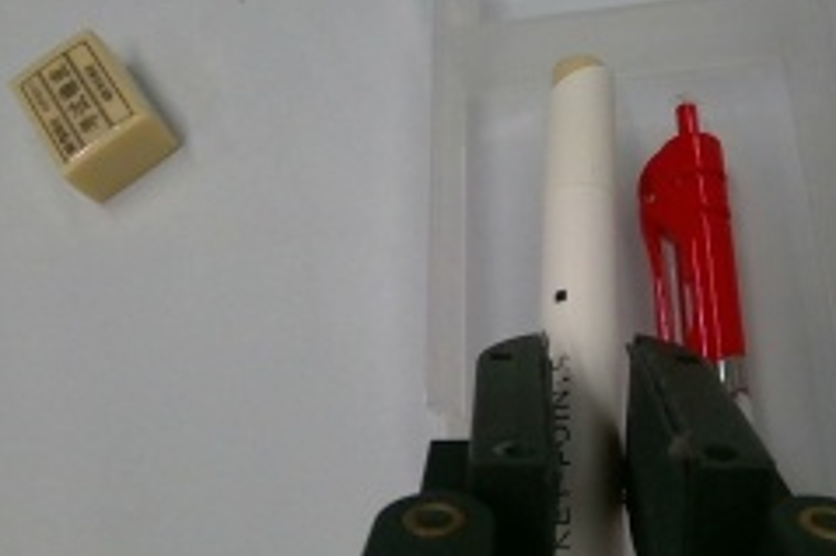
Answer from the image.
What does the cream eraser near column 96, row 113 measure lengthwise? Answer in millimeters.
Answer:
about 34 mm
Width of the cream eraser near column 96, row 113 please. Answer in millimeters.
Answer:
about 22 mm
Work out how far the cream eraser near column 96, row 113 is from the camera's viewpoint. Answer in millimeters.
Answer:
about 162 mm
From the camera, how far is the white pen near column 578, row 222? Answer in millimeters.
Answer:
about 99 mm
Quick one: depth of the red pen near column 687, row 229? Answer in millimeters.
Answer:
about 134 mm
